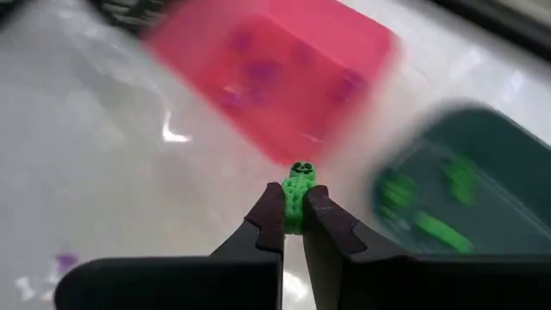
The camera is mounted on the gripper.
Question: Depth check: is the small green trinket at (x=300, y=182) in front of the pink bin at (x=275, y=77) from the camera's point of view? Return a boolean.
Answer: True

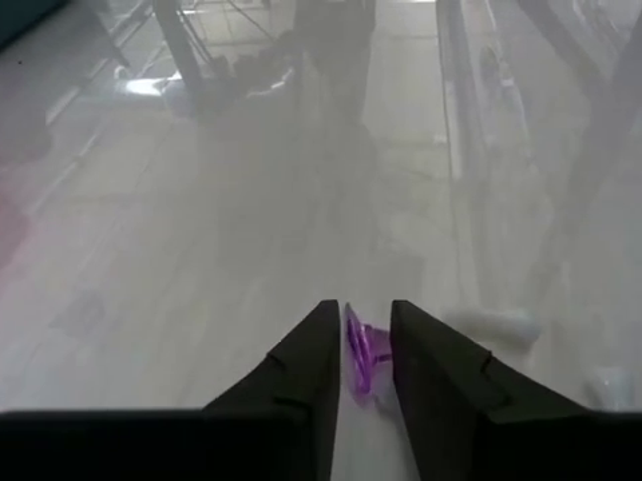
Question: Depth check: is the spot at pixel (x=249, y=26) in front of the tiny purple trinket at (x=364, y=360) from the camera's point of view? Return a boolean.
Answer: False

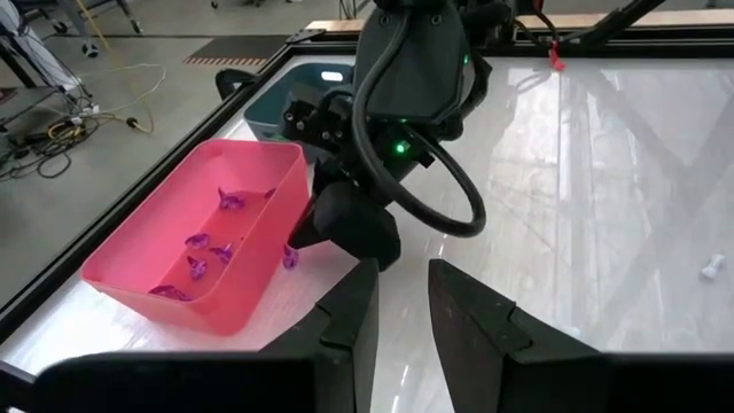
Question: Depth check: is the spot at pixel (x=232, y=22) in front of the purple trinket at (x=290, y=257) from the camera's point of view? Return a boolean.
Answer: False

